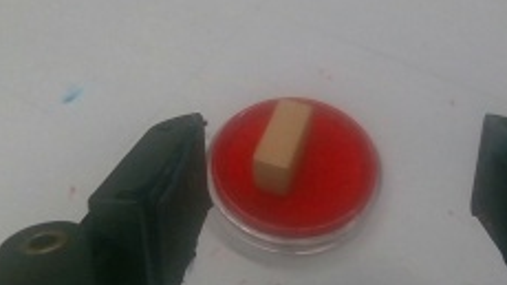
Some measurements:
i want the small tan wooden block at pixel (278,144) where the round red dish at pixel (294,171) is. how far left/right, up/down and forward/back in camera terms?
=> Right 0.6 cm, then down 1.1 cm, then forward 0.3 cm.
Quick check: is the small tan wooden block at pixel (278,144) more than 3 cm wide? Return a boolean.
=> False
